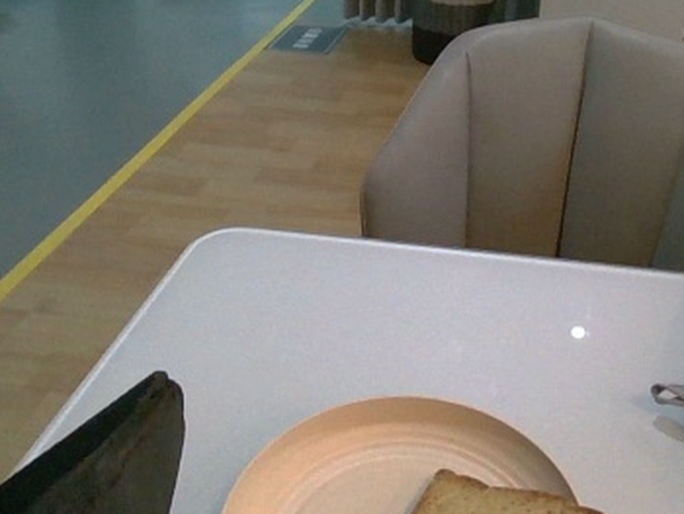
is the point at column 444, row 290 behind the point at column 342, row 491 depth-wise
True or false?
True.
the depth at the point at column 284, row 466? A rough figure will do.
Roughly 53 centimetres.
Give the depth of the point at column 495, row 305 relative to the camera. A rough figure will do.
Roughly 74 centimetres.
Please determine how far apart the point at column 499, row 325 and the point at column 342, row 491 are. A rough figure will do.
Roughly 25 centimetres.
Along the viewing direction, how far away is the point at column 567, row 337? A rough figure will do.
Roughly 68 centimetres.
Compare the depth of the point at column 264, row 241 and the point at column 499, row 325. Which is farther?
The point at column 264, row 241.
